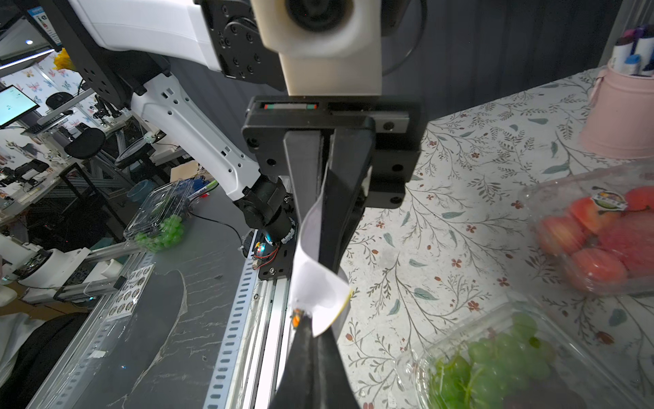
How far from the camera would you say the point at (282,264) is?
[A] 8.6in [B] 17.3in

B

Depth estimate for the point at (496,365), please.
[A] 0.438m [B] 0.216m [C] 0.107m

B

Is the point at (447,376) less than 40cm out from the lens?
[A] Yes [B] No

A

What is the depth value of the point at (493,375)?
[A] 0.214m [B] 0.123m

A

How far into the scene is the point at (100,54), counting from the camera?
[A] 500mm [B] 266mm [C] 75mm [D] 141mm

B

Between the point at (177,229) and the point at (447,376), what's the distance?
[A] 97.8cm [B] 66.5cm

B

